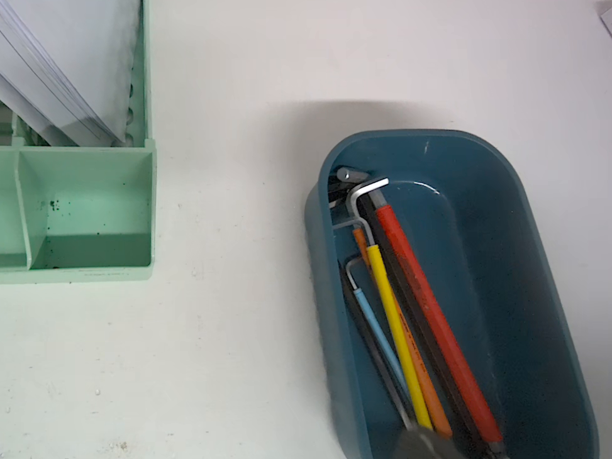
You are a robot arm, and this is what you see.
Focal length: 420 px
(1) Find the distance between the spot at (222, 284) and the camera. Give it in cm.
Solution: It's 33.6 cm away.
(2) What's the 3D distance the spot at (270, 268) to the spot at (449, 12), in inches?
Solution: It's about 13.6 in.
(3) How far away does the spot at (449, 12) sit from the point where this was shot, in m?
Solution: Estimated at 0.507 m.
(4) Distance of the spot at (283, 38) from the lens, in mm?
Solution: The depth is 422 mm.
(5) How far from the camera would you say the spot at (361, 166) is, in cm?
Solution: I'd say 38.4 cm.
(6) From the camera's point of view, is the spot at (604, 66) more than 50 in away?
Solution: no
